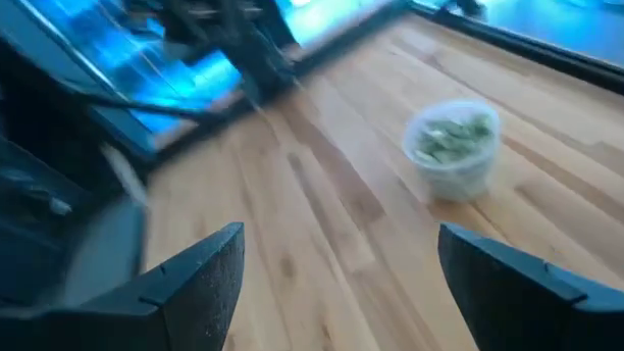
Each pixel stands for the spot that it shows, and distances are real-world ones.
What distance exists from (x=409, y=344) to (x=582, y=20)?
2.13 metres

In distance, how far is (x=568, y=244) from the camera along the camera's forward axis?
0.32 metres

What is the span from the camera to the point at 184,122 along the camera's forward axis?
30.33 inches

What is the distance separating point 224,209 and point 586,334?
0.56 meters

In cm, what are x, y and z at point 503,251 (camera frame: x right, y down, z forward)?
(4.8, 1.9, 8.3)

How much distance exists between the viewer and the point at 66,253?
69.1 centimetres

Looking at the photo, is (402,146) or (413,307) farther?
(402,146)

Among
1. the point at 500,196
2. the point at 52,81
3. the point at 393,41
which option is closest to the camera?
the point at 500,196

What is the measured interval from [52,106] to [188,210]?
12.40 inches

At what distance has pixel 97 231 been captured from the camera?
0.70 m

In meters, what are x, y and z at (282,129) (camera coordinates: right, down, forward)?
(-0.057, -0.092, 0.662)

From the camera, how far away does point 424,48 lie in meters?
0.64

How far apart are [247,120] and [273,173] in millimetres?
214

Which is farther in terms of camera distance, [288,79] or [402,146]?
[288,79]

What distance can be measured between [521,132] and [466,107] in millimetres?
110

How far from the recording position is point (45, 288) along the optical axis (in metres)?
0.65

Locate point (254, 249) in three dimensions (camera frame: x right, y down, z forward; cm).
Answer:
(-8.5, 10.9, 49.2)

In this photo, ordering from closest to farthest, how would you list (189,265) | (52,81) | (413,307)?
(189,265) → (413,307) → (52,81)

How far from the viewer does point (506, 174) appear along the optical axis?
15.67 inches

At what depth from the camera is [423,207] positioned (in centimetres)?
41.8

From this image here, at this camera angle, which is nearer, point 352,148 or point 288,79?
point 352,148

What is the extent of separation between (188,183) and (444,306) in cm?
53.7

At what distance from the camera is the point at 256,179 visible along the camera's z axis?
23.51 inches
